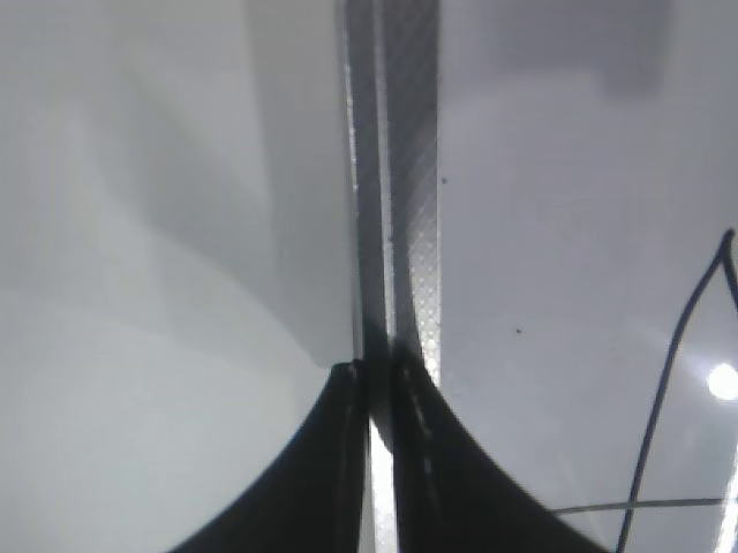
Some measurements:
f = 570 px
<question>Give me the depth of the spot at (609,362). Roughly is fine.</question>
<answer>150 millimetres</answer>
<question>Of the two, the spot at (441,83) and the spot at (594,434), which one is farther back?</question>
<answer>the spot at (594,434)</answer>
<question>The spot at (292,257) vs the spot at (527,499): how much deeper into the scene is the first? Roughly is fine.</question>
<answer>59 millimetres</answer>
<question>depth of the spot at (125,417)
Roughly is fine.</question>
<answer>144 millimetres</answer>
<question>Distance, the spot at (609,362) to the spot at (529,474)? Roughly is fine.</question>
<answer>40 millimetres</answer>
